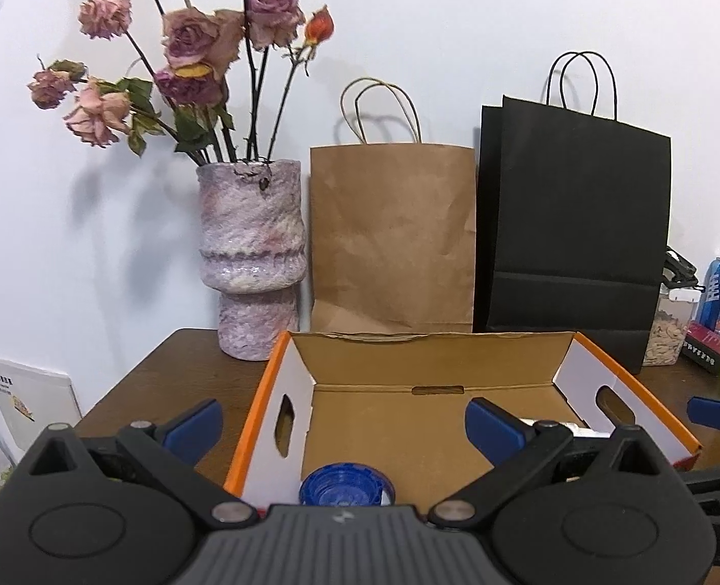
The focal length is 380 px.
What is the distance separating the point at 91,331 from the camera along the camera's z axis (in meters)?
0.602

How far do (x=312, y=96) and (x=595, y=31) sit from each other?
45.6 cm

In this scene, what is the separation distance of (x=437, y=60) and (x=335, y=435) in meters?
0.477

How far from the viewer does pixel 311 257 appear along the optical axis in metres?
0.506

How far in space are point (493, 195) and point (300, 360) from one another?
282 millimetres

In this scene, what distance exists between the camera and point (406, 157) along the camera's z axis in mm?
434

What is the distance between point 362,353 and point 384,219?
16.4 centimetres

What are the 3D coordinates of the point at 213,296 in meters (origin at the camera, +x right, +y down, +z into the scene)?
(-0.228, 0.005, 0.562)

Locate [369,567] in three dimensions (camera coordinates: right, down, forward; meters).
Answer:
(0.002, 0.040, 0.045)

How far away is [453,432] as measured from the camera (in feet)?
1.103

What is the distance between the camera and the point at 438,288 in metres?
0.455

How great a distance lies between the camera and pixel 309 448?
309 millimetres

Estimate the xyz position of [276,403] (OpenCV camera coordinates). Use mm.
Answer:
(-64, 86, 282)

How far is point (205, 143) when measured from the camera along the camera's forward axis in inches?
14.98

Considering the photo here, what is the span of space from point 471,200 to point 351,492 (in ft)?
1.158

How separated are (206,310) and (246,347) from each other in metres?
0.163

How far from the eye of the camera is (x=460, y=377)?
406mm

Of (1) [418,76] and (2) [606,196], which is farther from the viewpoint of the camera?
(1) [418,76]

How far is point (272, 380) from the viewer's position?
0.292 m

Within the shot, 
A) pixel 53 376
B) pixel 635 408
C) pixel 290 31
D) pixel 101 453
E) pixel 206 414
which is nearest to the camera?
pixel 101 453

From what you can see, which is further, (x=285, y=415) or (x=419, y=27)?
(x=419, y=27)

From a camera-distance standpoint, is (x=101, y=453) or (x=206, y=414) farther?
(x=206, y=414)

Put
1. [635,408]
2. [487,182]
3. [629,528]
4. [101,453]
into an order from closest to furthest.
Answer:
1. [629,528]
2. [101,453]
3. [635,408]
4. [487,182]
